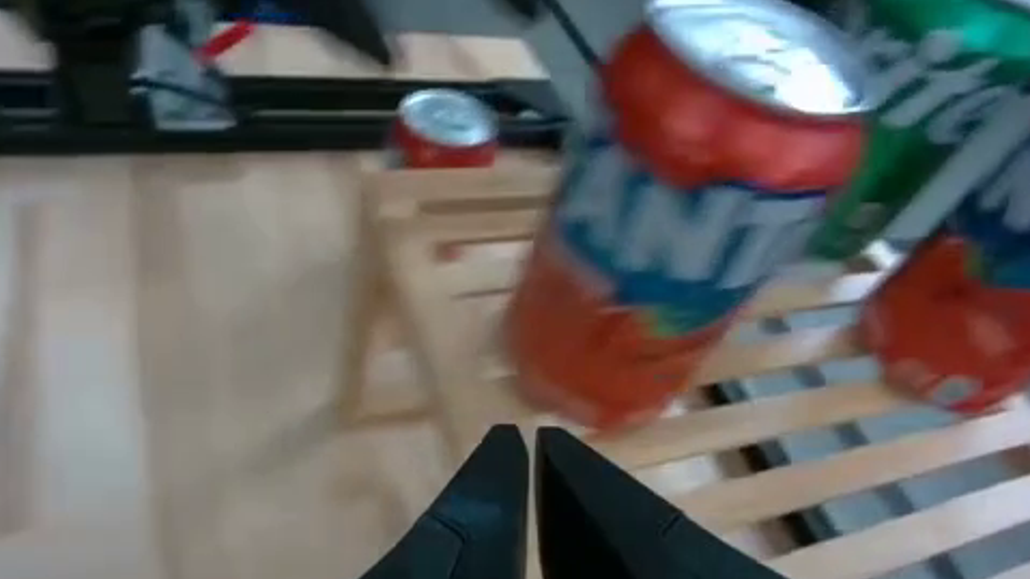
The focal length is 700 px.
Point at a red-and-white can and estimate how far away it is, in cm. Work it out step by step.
Position in the image: (446, 134)
Edge pixels: (392, 128), (497, 128)
Apparent size = 497 - 392 = 105 px
True size ≈ 6.2 cm
Depth = focal length · true size / apparent size = 700 · 6.2 / 105 = 41.3 cm
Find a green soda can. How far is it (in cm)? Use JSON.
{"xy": [951, 26], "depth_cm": 23.9}
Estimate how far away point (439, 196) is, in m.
0.289
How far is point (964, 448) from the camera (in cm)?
26.9
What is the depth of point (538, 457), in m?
0.096
